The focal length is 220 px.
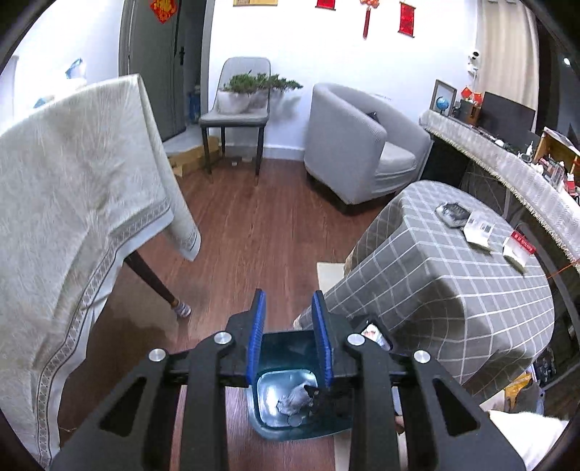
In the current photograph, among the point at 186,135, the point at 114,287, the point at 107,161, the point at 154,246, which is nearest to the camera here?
the point at 107,161

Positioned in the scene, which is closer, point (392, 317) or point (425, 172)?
point (392, 317)

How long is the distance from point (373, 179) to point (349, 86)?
2.875 feet

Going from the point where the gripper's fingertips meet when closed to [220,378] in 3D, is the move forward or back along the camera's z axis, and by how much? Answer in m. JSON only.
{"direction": "back", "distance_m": 0.067}

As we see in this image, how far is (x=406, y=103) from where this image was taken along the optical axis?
1360 millimetres

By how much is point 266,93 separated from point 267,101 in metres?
0.062

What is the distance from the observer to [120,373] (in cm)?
47.8

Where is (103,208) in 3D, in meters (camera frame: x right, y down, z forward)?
(-0.270, -0.045, 0.239)

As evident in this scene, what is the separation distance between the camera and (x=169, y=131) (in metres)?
2.034

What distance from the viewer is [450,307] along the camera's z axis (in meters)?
0.233

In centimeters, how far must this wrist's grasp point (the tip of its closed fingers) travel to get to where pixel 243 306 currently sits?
67.9

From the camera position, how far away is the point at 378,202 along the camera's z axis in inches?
54.66

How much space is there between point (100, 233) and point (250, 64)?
4.979ft

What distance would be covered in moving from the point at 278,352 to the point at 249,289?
35.6cm

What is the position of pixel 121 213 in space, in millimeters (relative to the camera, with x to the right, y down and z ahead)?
(-262, -42, 275)

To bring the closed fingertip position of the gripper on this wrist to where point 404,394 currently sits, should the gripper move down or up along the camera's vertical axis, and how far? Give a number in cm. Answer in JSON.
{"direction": "down", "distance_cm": 2.2}

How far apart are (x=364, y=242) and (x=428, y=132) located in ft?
5.053

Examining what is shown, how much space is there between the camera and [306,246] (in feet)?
3.328

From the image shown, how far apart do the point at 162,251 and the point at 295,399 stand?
31.94 inches

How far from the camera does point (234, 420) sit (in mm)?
464

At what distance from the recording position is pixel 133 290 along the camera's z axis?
28.64 inches

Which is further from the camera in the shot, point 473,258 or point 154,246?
point 154,246

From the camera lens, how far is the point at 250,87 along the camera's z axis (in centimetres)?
101.2

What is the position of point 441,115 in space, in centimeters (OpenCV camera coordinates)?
(116.9, -95.6, 120.2)

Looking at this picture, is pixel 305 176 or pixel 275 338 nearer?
pixel 275 338

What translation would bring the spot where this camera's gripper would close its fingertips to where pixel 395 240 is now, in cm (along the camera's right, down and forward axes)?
(17.3, -3.4, 20.1)

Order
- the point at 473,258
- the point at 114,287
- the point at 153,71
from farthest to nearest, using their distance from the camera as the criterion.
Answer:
the point at 153,71, the point at 114,287, the point at 473,258
